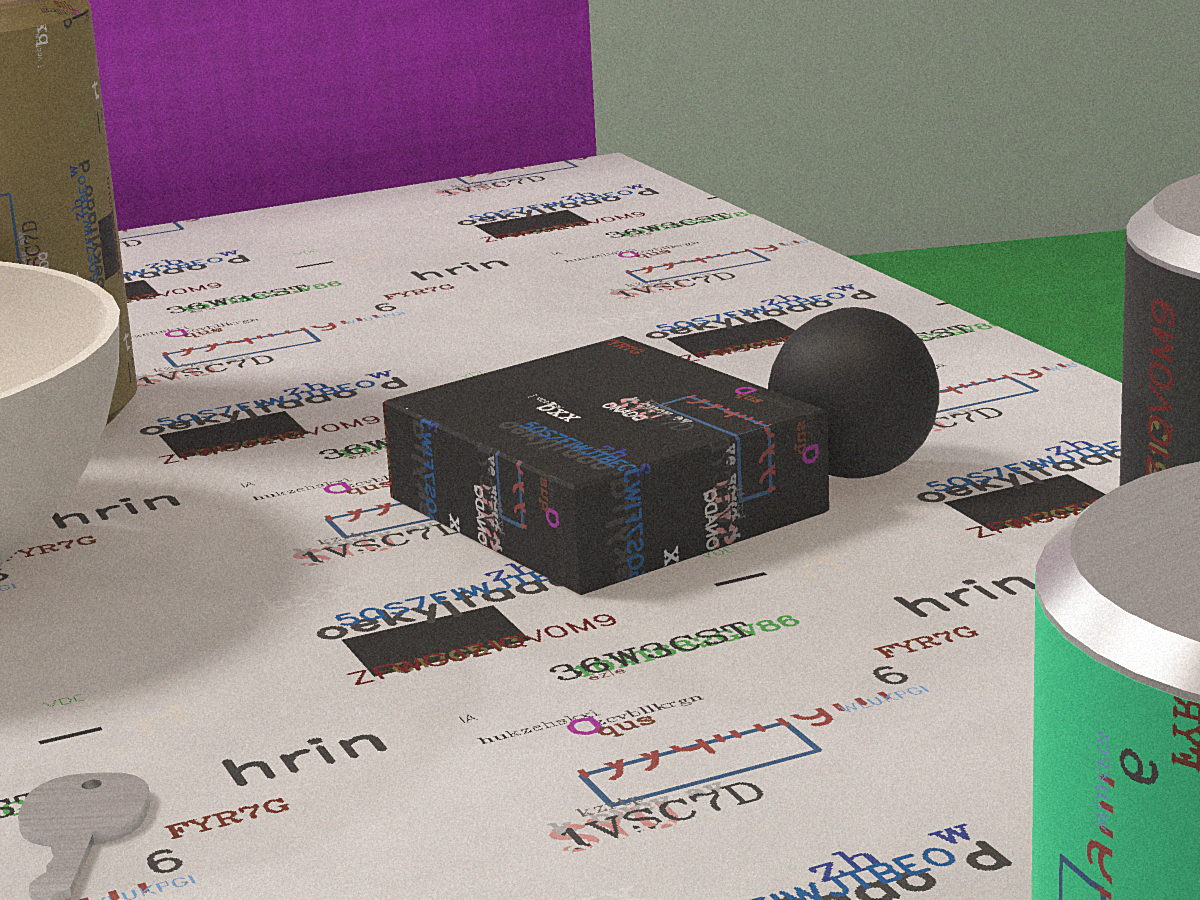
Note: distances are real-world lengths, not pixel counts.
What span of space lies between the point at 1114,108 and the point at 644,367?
3.60m

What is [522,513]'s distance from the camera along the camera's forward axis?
0.57 metres

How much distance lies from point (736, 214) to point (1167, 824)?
0.61 meters

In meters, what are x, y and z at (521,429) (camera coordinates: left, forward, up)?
(0.019, 0.588, 0.005)

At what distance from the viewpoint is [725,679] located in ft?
1.69

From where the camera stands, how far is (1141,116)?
4.10 meters

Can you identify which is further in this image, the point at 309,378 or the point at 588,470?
the point at 309,378

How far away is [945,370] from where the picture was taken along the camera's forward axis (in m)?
0.70

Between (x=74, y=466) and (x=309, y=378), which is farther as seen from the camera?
(x=309, y=378)

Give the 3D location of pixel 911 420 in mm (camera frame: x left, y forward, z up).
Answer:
(-76, 601, 7)

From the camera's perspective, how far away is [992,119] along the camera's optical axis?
4060 mm

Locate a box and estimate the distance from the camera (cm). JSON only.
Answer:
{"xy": [607, 460], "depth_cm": 56.5}

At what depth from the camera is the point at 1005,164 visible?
161.01 inches

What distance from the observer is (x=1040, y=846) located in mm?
299

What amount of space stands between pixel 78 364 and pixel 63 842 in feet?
0.42

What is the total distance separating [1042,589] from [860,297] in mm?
479

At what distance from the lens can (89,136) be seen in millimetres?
658

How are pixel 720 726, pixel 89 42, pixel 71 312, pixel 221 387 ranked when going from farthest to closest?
pixel 221 387 > pixel 89 42 > pixel 71 312 > pixel 720 726
